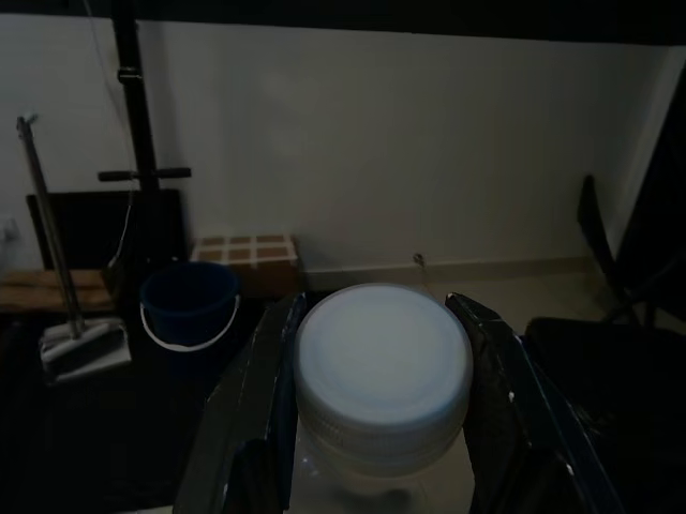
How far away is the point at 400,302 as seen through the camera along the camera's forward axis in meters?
0.10

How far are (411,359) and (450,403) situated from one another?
0.01 m

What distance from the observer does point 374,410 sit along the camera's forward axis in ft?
0.24

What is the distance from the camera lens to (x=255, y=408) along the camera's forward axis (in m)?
0.07

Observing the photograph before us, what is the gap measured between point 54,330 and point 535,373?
55.45 inches

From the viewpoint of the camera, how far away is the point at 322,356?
82 millimetres

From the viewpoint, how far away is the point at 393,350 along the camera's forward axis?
84 millimetres

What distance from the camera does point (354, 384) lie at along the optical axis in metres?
0.08

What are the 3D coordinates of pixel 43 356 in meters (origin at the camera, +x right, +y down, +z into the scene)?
(-0.785, 0.261, 1.116)

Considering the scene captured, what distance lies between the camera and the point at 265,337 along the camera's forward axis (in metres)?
0.08

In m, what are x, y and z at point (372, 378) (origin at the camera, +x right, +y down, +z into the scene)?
(0.005, 0.022, 0.079)

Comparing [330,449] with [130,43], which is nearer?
[330,449]

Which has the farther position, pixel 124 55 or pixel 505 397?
pixel 124 55

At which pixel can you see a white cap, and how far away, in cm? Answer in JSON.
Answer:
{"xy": [383, 359], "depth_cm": 8.2}

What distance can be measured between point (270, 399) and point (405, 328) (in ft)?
0.11

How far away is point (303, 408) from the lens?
3.12 inches

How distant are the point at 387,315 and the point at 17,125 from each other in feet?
3.99
